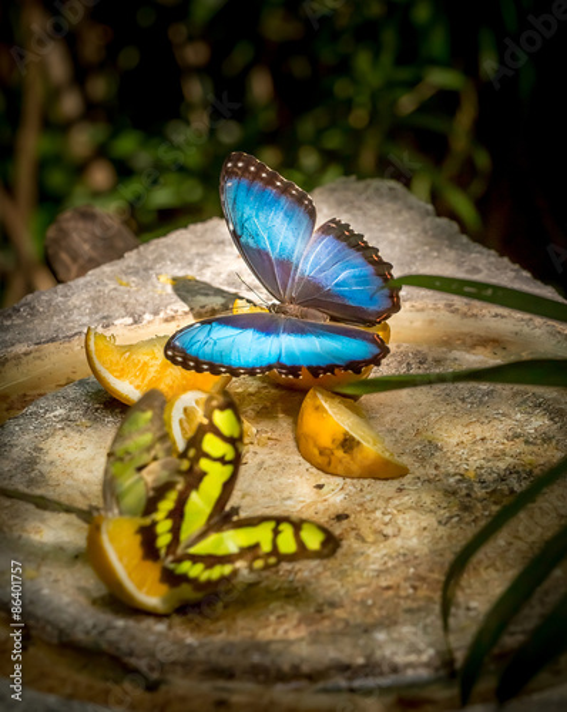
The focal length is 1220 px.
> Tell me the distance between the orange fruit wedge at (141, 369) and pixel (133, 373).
0.5 centimeters.
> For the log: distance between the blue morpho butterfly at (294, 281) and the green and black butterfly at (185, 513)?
16.9 centimeters.
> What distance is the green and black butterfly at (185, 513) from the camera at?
44.8 centimeters.
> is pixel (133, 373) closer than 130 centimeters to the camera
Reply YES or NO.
YES.
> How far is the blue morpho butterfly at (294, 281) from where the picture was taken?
58.3 centimeters.
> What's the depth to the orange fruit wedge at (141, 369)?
54.0 centimeters.
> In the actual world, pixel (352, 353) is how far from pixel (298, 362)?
2.4 centimeters.
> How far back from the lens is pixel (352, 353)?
51.8 centimeters.
